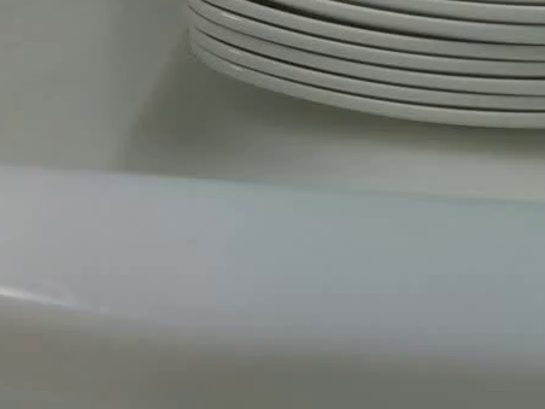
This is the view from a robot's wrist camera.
Judging from the image, how far is the surface at [173, 287] from the white tub at [340, 313] (cm)? 2.0 cm
Estimate depth: the white tub at [340, 313]. (in cm) 12.3 cm
How far back from the lens is the surface at [434, 69] (cm)? 38.0 cm
Compared with the surface at [173, 287], is the surface at [404, 176] closer to the camera? Reply YES or NO. NO
Between the surface at [404, 176] and the surface at [104, 227], how far is it (cm)? 26.8 cm
Please report the distance between the lens and the surface at [104, 227]. (in cm) 13.7 cm
how far apart the surface at [186, 351] and the surface at [473, 276]
(in cm) 3.4 cm
